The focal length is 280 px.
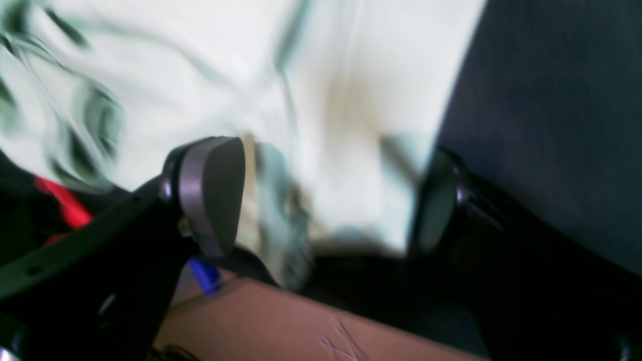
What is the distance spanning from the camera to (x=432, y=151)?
8.9 centimetres

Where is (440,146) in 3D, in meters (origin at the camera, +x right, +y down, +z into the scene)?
(0.038, -0.011, 0.088)

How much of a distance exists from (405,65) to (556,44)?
0.047m

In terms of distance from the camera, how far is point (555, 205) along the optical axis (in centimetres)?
9.9

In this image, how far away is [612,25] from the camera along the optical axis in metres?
0.077

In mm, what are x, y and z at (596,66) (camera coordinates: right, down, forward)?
(83, -34, 81)

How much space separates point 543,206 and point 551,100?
0.125 ft

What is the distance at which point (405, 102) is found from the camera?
8.7 centimetres

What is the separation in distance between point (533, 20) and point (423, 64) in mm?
37

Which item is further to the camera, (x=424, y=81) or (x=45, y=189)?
(x=45, y=189)

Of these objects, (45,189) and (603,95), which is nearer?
(603,95)

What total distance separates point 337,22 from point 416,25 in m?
0.024

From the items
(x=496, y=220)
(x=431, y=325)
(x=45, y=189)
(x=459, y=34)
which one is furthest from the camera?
(x=45, y=189)

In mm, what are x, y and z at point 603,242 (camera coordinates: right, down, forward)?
(101, 22, 98)

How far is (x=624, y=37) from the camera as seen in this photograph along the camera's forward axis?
0.253 feet

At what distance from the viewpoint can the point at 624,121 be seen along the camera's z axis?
0.084 meters

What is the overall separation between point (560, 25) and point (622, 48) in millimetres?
18

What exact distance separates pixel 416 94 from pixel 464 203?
0.038 m

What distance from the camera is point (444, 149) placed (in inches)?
3.43

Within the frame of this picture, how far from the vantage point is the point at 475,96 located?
0.095 meters

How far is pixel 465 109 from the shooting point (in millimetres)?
94

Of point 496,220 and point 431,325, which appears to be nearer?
point 496,220

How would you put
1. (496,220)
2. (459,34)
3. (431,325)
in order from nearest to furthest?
(496,220), (459,34), (431,325)
